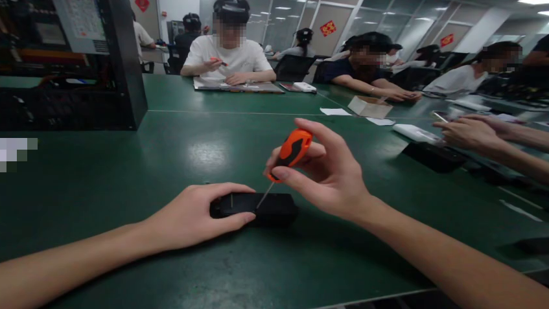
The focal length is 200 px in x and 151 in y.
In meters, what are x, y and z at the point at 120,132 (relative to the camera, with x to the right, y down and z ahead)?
(-0.379, -0.069, 0.433)

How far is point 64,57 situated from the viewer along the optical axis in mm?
372

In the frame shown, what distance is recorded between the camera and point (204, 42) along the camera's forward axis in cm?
100.9

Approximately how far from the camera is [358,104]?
85.2 cm

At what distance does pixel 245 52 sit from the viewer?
111.7 centimetres

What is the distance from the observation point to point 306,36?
7.433ft

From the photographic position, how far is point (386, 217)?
0.258 meters

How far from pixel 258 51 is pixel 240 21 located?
0.248 meters

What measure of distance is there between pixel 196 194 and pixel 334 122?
23.74 inches

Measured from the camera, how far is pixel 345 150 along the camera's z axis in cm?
20.1

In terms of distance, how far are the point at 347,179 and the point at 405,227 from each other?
0.108m

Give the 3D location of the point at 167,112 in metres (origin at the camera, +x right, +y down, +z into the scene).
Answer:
(-0.308, -0.161, 0.526)

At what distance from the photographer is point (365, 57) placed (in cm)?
133.5

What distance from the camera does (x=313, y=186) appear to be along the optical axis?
214mm

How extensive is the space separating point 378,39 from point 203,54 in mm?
1059

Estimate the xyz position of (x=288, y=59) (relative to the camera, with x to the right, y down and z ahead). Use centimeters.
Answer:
(17.6, -160.5, 252.0)

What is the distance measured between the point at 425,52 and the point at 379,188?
3649 millimetres

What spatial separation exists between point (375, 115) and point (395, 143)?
234 millimetres
